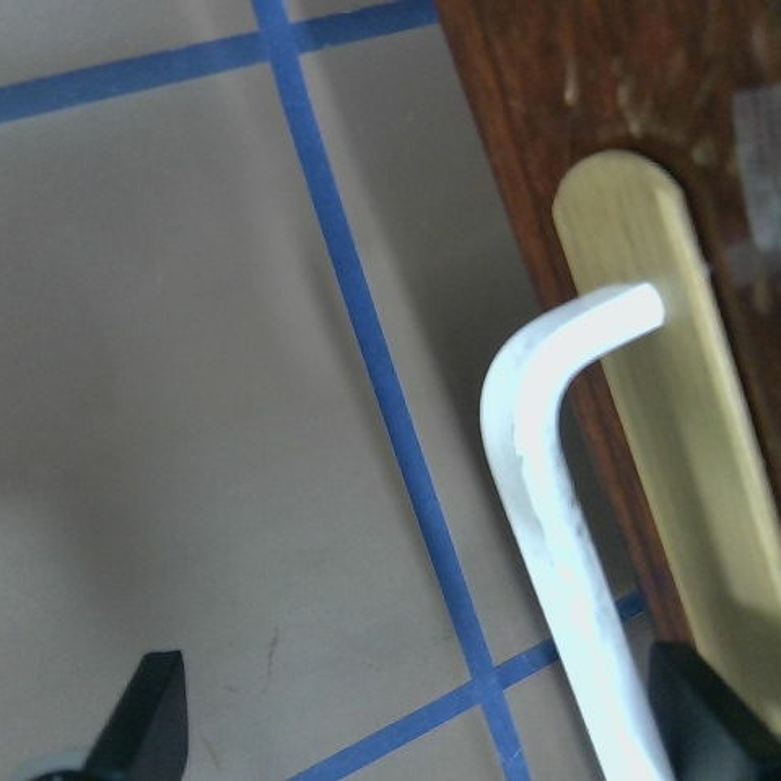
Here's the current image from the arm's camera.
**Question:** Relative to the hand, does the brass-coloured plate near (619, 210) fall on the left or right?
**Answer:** Right

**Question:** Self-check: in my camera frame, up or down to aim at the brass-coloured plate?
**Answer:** Up

